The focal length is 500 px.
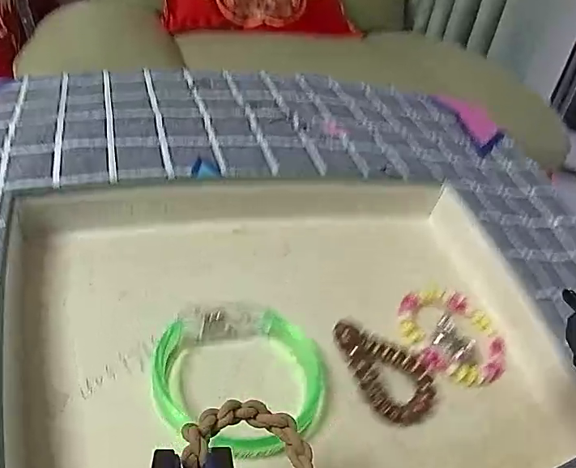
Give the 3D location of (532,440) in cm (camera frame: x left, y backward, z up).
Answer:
(-14.3, -24.1, -10.6)

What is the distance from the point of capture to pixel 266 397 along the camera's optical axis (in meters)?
0.220

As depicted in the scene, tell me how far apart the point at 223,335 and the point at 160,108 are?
243mm

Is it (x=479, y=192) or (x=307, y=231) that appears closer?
(x=307, y=231)

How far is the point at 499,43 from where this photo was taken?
1.079 meters

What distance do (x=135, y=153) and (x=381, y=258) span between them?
0.613 ft

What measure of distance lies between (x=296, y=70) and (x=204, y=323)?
0.679m

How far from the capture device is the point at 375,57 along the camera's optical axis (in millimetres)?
962

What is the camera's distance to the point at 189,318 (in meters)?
0.239

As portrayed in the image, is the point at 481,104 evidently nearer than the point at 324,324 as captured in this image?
No

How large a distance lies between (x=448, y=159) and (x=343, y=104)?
11.5cm

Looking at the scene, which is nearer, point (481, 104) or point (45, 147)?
point (45, 147)

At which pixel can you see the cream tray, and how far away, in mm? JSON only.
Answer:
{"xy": [59, 349], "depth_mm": 212}

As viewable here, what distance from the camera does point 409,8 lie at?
1.300 meters

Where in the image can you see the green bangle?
(236, 377)

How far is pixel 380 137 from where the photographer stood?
0.460 meters

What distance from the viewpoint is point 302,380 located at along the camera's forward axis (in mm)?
232

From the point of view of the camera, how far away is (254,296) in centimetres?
26.6

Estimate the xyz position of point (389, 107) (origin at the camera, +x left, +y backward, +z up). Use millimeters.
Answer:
(-112, -525, 139)
